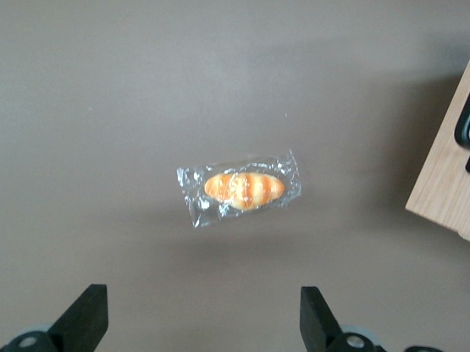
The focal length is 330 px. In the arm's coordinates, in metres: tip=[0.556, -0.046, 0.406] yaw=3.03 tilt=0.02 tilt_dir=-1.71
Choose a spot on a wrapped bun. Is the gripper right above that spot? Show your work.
Wrapped bun: at (242, 189)
Spot straight below the gripper: (217, 166)
Offset right in the image ~ 0.042 m
Offset up in the image ~ -0.037 m
Image right, in the arm's axes = (cos(yaw), sin(yaw)) = (cos(3.03), sin(3.03)) = (-0.994, 0.111)
Image up, in the arm's axes = (-sin(yaw), cos(yaw)) = (-0.111, -0.994)
Move = offset right * image right + offset up * image up = 0.042 * (-0.994, 0.111) + (-0.037) * (-0.111, -0.994) = (-0.038, 0.041) m
Goal = tip + move = (0.556, -0.046) + (-0.038, 0.041) = (0.518, -0.005) m
Length of the move = sqrt((-0.038)**2 + 0.041**2) = 0.056 m
Lined up (within 0.02 m)? 0.056 >= 0.02, so no
